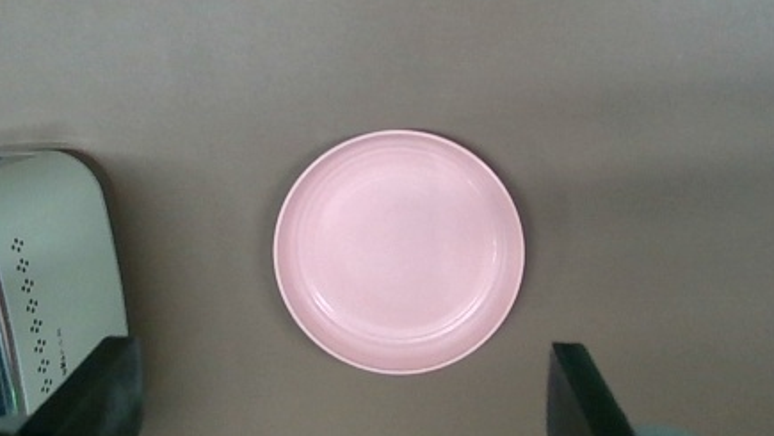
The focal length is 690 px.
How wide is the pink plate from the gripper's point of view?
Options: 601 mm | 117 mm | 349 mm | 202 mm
202 mm
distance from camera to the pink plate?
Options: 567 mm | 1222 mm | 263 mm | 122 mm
567 mm
